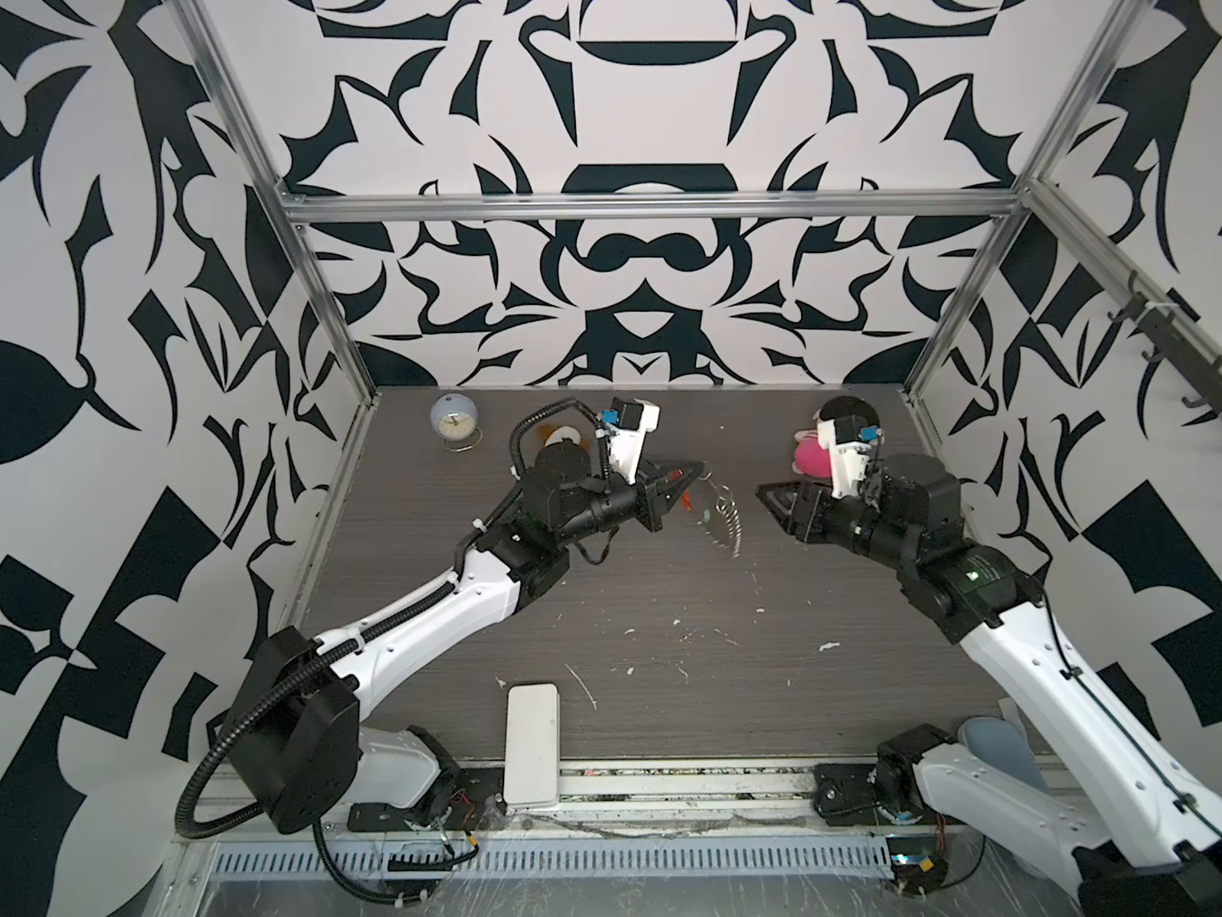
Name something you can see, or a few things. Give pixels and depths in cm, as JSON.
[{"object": "white rectangular box", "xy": [532, 710], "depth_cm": 78.1}]
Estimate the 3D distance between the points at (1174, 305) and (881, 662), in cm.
59.6
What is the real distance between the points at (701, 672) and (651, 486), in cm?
38.7
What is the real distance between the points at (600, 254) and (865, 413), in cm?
58.1
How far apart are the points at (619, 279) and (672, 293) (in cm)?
10.9
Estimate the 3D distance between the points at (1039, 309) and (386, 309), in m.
1.15
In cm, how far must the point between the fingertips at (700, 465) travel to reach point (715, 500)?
4.8
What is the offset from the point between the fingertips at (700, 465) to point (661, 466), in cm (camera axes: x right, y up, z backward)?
-5.2, 0.1, 4.7
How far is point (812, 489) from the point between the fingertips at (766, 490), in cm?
10.4
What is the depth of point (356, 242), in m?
1.02
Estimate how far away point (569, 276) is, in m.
1.08
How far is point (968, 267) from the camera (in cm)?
107.2
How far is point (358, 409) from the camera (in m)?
1.28
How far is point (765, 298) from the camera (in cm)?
112.4
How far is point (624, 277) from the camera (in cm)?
108.6
